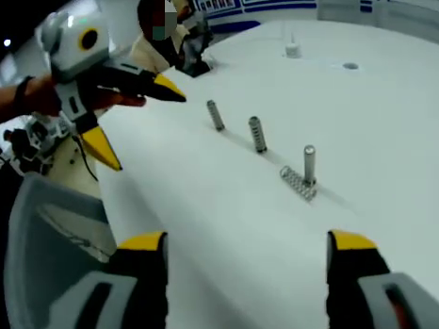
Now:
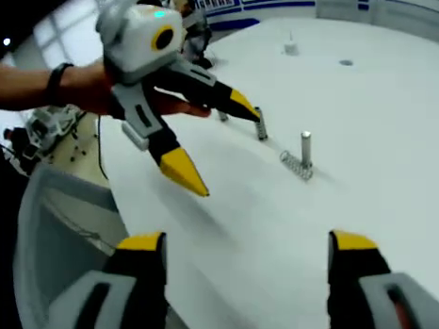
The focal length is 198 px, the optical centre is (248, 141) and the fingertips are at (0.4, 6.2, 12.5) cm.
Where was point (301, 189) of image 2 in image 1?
[303, 208]
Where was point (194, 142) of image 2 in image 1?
[190, 153]
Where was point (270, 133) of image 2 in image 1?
[270, 145]
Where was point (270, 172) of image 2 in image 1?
[269, 186]
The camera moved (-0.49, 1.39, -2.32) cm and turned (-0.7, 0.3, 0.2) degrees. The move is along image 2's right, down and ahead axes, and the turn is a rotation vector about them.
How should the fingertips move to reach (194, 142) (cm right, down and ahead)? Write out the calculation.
In image 1: (190, 153)
Lens distortion: small
Corrected for the turn = (190, 153) rotated by (0.7, -0.3, -0.2) degrees = (189, 151)
Disparity in y = 151 - 142 = 9 px, too small to triangulate
Depth: about 35.0 cm
Right of the camera: about -9.7 cm
Down from the camera: about 0.3 cm
Offset = (right, down, depth) - fingertips = (-9.7, 0.3, 35.0) - (0.4, 6.2, 12.5) = (-10.1, -5.9, 22.5) cm
Would the fingertips close on that exact spot? no
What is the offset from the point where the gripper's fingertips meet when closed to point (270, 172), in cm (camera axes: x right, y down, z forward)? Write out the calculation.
In image 1: (269, 186)
Lens distortion: too large to triangulate
Depth: about 26.4 cm
Right of the camera: about 3.1 cm
Down from the camera: about 4.2 cm
Offset = (right, down, depth) - fingertips = (3.1, 4.2, 26.4) - (0.4, 6.2, 12.5) = (2.7, -2.0, 13.9) cm
Would the fingertips close on that exact spot? no
